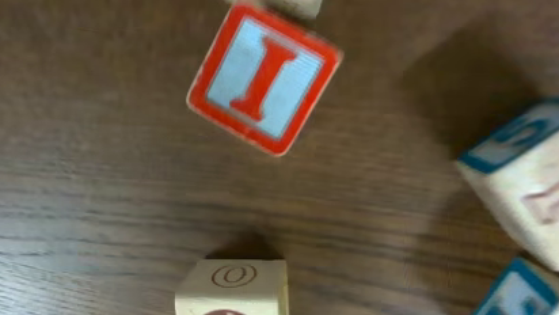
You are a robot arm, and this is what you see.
What depth would a depth sensor at the camera report for point column 0, row 139? Use inches.
6.1 inches.

Would you say point column 405, row 59 or point column 284, row 33 is farther from the camera?
Point column 405, row 59.

Determine the additional camera distance of point column 368, row 125 over point column 269, row 144. Use inches.
1.1 inches.

